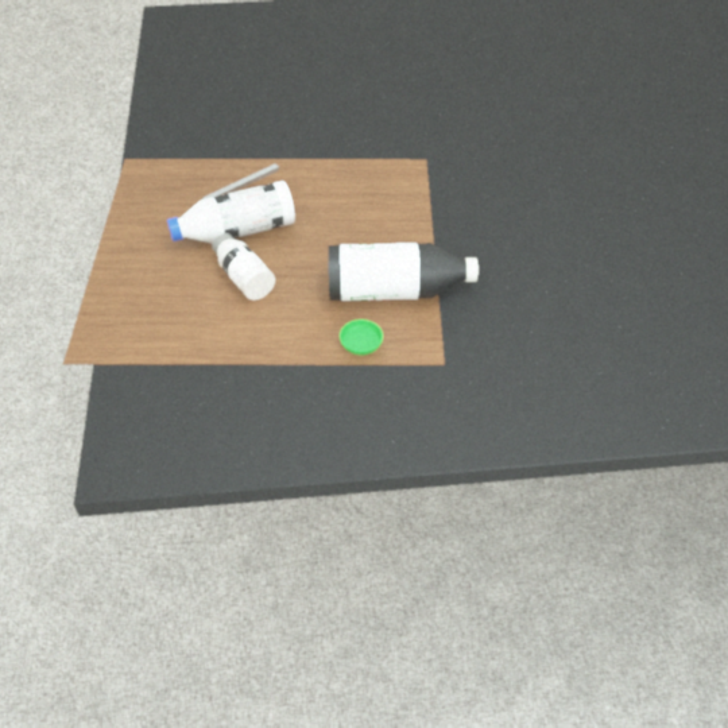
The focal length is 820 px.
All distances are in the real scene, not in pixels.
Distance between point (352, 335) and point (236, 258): 179 millimeters
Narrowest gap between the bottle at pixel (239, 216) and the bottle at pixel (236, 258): 7 millimeters
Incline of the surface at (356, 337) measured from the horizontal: 0 degrees
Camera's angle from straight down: 40 degrees
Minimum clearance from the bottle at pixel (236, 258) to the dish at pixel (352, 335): 115 millimeters
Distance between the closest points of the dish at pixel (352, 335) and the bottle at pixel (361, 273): 29 millimeters
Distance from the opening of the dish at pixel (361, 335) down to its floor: 10 millimeters
